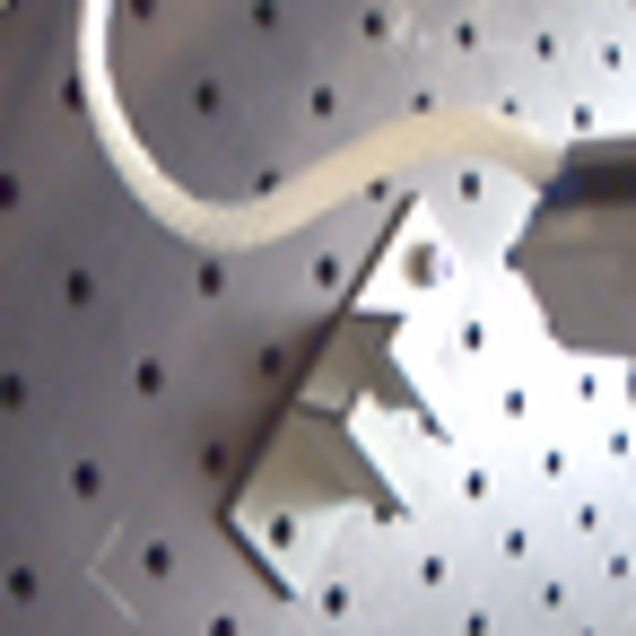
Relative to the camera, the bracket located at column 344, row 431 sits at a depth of 9 in.
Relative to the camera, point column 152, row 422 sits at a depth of 9 in.
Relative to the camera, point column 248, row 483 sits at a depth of 9 in.
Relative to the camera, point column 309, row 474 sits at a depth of 10 in.
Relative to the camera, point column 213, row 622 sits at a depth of 10 in.
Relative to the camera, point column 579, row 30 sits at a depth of 12 in.
